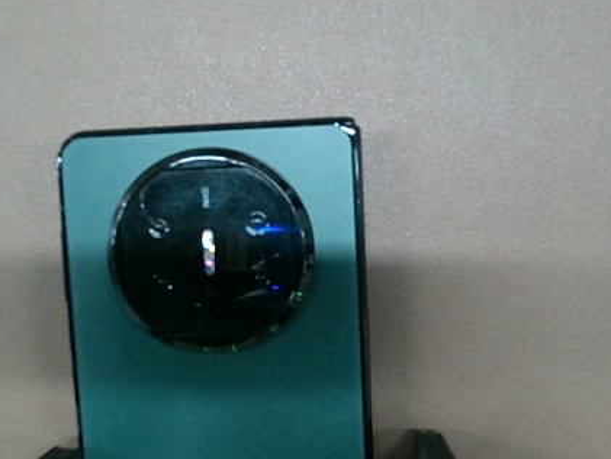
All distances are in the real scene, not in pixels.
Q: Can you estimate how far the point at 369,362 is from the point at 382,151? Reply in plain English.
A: Straight line: 52 mm.
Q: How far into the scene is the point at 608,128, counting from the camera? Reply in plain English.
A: About 143 mm.
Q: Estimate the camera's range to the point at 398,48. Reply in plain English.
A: Close to 140 mm.
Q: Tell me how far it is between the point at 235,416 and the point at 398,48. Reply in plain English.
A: roughly 96 mm
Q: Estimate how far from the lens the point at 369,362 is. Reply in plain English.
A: About 135 mm.
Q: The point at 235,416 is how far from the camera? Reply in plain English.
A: Maybe 128 mm.
